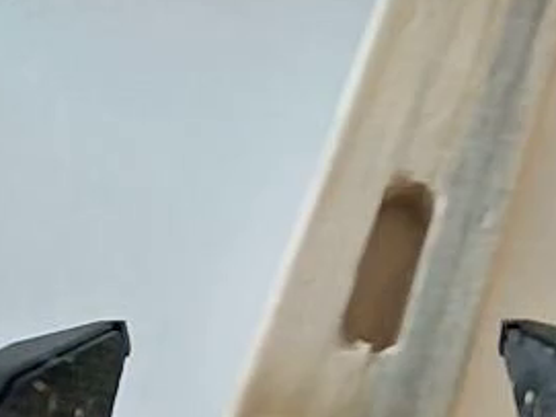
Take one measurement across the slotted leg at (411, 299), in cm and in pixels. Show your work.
Real size ≈ 3.4 cm
Opposite edges: (292, 256), (479, 324)
Size in the image = √((479 − 292)² + (324 − 256)²) = 199 px
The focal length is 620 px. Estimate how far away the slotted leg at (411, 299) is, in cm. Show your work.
Depth = focal length × real size ÷ size in the image = 620 × 3.4 ÷ 199 = 10.6 cm
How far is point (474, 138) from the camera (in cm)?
11.2
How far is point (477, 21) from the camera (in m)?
0.117
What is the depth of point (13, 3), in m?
0.137
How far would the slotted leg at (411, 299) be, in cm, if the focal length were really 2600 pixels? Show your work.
Depth = focal length × real size ÷ size in the image = 2600 × 3.4 ÷ 199 = 44.4 cm
